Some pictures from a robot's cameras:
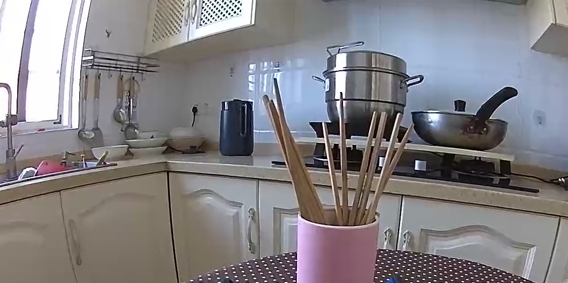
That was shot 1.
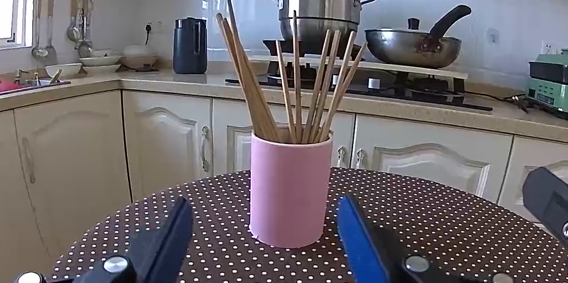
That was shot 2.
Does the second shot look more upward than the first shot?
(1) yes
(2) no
2

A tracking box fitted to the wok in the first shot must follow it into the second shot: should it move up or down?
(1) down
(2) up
2

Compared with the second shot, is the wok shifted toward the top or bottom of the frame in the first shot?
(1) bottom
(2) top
1

